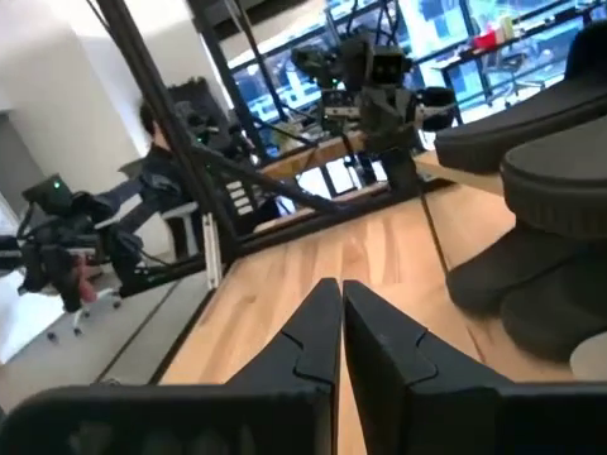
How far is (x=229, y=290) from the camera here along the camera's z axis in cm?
71.6

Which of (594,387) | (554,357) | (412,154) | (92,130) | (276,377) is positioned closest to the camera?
(594,387)

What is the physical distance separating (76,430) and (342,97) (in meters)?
0.575

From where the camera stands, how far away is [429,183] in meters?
0.736

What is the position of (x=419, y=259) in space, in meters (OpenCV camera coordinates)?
(0.146, 0.041, 0.518)

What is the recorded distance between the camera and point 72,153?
13.390 feet

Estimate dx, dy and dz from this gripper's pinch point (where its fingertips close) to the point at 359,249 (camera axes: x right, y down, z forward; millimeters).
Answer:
(74, 16, 526)

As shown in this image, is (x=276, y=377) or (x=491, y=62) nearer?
(x=276, y=377)

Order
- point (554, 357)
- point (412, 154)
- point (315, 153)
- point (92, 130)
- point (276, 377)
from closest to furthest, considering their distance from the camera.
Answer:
point (276, 377) < point (554, 357) < point (412, 154) < point (315, 153) < point (92, 130)

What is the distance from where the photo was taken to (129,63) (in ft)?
2.364

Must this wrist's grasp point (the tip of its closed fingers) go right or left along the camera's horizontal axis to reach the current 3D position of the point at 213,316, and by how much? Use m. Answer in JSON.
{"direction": "left", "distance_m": 0.152}

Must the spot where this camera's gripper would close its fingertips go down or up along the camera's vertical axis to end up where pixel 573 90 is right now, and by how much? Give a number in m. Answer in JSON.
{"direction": "up", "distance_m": 0.118}

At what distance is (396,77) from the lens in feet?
1.836

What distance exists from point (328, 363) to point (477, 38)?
5.167 metres

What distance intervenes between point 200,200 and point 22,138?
167.97 inches

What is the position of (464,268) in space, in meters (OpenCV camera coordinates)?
(0.166, 0.042, 0.421)

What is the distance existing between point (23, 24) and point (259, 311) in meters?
4.562

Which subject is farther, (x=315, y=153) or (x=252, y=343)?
(x=315, y=153)

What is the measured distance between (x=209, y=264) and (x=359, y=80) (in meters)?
0.425

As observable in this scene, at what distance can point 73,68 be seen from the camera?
387.7cm

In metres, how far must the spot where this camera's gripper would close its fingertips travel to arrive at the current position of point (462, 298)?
0.319

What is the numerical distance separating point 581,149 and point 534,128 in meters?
0.084

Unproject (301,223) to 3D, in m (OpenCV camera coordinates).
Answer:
(-0.003, -0.009, 0.842)

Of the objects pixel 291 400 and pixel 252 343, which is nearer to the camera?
pixel 291 400

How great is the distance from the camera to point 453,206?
62.4 centimetres

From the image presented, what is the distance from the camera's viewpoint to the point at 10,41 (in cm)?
387.1

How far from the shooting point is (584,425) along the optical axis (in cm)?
3.6
